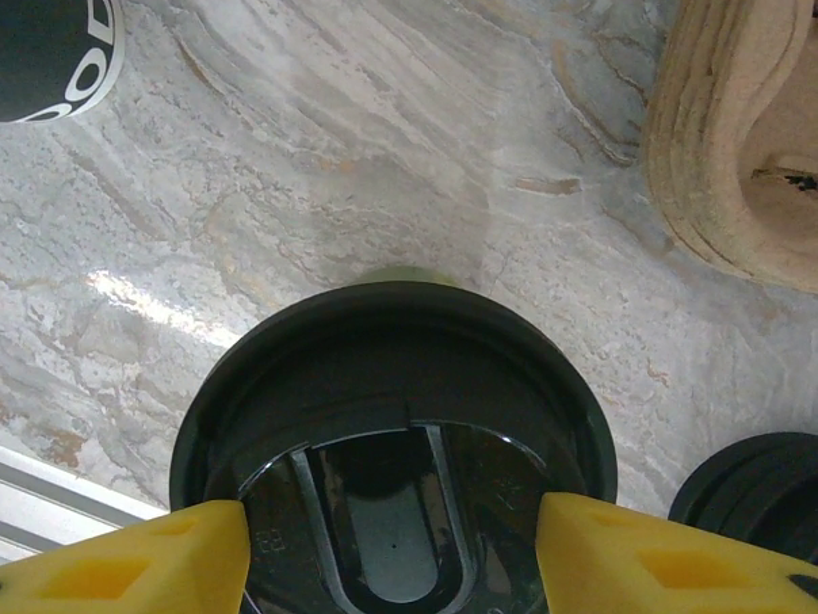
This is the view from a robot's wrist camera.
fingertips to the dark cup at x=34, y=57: 15.3 centimeters
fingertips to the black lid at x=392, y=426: 2.3 centimeters
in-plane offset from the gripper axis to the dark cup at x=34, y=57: left 9.6 centimeters, up 7.6 centimeters
